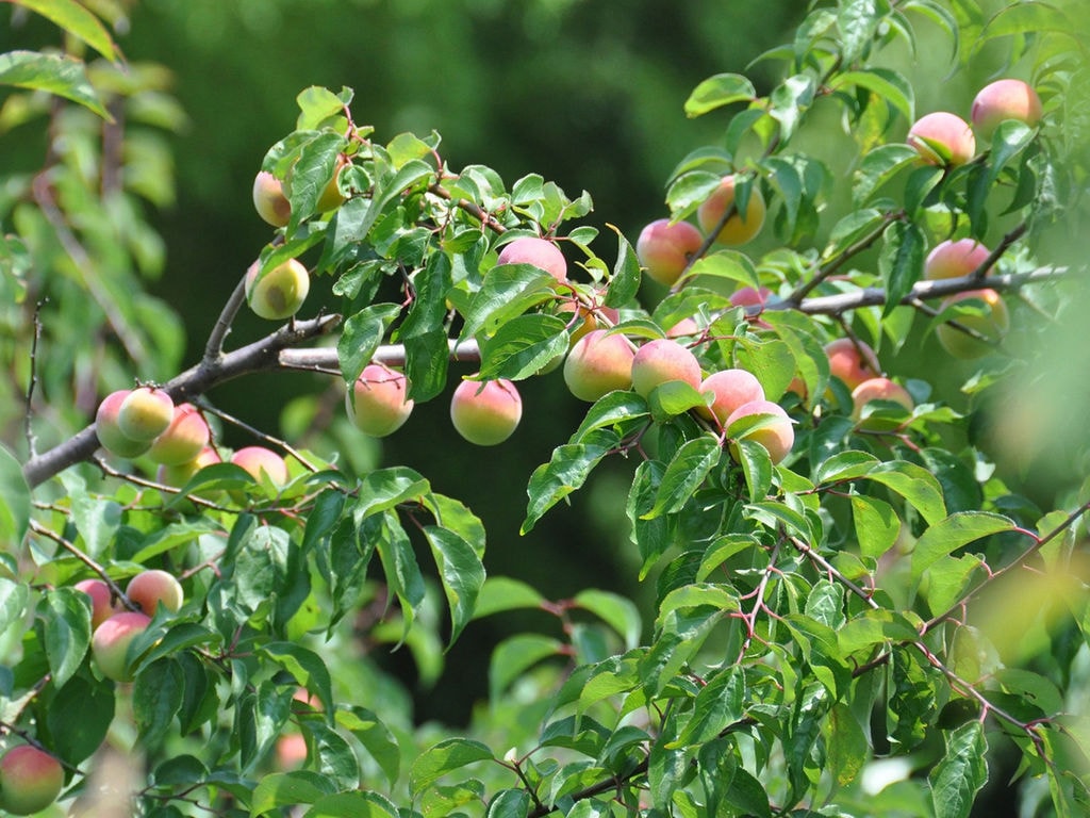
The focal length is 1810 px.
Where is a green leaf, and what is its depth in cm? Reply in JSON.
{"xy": [457, 575], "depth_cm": 107.0}
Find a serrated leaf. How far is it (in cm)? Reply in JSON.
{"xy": [955, 537], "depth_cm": 95.1}
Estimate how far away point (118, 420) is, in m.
1.163
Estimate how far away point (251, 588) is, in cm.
110.9
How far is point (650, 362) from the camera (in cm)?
96.8
